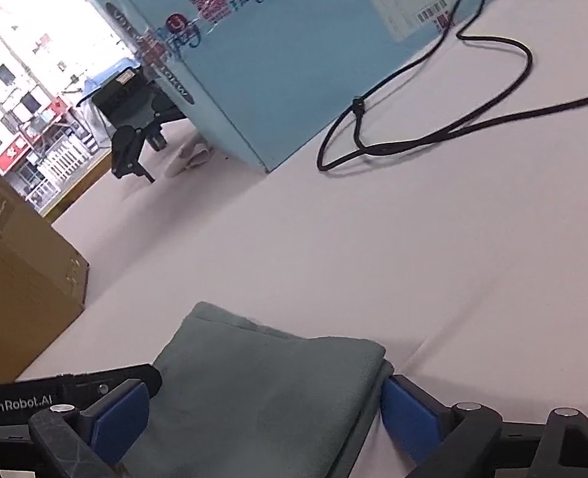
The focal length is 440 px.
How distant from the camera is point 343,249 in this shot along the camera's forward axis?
0.797 feet

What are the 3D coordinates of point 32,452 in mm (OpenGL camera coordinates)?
(-53, -43, -72)

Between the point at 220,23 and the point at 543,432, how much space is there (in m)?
0.345

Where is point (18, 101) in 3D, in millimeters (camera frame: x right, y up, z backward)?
(-2293, 1226, -3165)

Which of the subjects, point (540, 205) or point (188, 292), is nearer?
point (540, 205)

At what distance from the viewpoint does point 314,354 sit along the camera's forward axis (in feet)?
0.538

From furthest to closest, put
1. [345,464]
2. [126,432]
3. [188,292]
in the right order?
1. [188,292]
2. [345,464]
3. [126,432]

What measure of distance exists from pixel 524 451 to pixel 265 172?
1.088ft

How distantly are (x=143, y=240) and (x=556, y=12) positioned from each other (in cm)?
46.4

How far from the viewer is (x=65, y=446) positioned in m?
0.070

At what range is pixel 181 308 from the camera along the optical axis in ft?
0.980

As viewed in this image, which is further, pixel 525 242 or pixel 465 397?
pixel 525 242

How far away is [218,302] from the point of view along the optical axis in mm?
276

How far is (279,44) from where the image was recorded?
350 millimetres

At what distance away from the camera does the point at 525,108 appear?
0.783 feet

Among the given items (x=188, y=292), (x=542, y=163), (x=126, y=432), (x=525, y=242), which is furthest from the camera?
(x=188, y=292)

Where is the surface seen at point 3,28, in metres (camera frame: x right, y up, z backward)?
(-2.350, 1.830, -2.871)

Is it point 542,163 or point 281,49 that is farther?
point 281,49

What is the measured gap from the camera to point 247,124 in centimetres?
36.0

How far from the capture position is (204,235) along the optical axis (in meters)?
0.367

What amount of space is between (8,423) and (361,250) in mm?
186

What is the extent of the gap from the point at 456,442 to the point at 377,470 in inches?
2.59

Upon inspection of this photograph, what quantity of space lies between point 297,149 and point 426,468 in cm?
33.8
